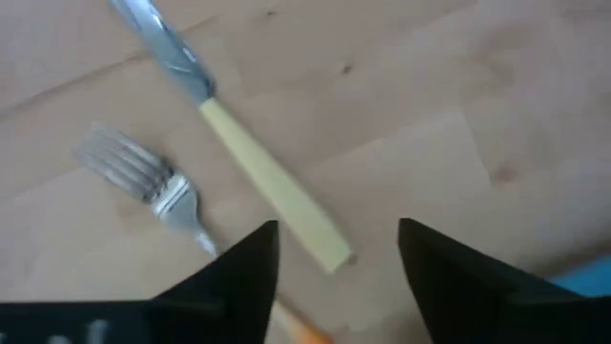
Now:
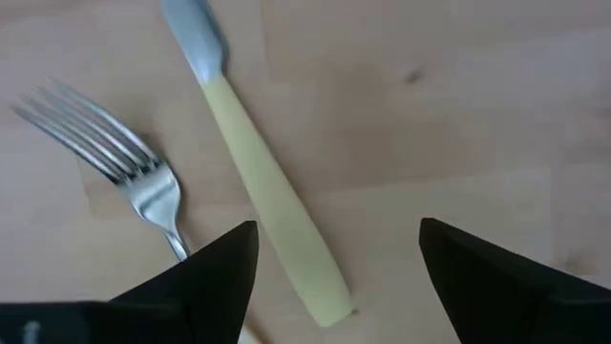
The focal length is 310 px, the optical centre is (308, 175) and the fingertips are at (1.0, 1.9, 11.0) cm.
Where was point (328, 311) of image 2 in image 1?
[332, 256]
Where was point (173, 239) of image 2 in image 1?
[198, 237]
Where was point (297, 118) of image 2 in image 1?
[274, 117]
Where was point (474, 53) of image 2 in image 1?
[384, 43]
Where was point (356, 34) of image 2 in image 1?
[301, 49]
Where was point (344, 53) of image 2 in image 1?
[296, 63]
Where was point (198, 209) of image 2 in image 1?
[214, 207]
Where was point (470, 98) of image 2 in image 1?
[390, 73]
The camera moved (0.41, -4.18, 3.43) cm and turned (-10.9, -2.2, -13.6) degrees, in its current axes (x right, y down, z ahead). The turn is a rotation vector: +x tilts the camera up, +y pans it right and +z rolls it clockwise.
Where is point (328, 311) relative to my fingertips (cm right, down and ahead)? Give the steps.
Same point in image 1: (332, 256)
Lens distortion: small
Without the rotation = (332, 256) rotated by (10.9, 2.2, 13.6) degrees = (331, 201)
Disparity in y = 201 - 311 = -110 px
Pixels from centre = 201 - 175 = 26 px
Depth = (focal length * move down - pixels from centre * move ahead) / disparity = (310 * (-4.18) - 26 * 3.43) / (-110) = (-1295.8 - 89.18) / (-110) = -1384.98 / (-110) = 12.6 cm
Right of the camera = (x - centre x) * depth / focal length = (328 - 308) * 12.6 / 310 = 0.8 cm
Down from the camera = (y - centre y) * depth / focal length = (311 - 175) * 12.6 / 310 = 5.5 cm
From the fingertips = (right, down, depth) - fingertips = (0.8, 5.5, 12.6) - (1.0, 1.9, 11.0) = (-0.2, 3.6, 1.6) cm
Between the fingers? no
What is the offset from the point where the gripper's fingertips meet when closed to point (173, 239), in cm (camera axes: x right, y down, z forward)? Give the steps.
Same point in image 1: (198, 237)
Lens distortion: small
Without the rotation = (198, 237) rotated by (10.9, 2.2, 13.6) degrees = (208, 152)
Disparity in y = 152 - 239 = -87 px
Pixels from centre = 152 - 175 = -23 px
Depth = (focal length * move down - pixels from centre * move ahead) / disparity = (310 * (-4.18) - (-23) * 3.43) / (-87) = (-1295.8 - (-78.89)) / (-87) = -1216.91 / (-87) = 14.0 cm
Right of the camera = (x - centre x) * depth / focal length = (173 - 308) * 14.0 / 310 = -6.1 cm
Down from the camera = (y - centre y) * depth / focal length = (239 - 175) * 14.0 / 310 = 2.9 cm
From the fingertips = (right, down, depth) - fingertips = (-6.1, 2.9, 14.0) - (1.0, 1.9, 11.0) = (-7.1, 1.0, 3.0) cm
Between the fingers? no
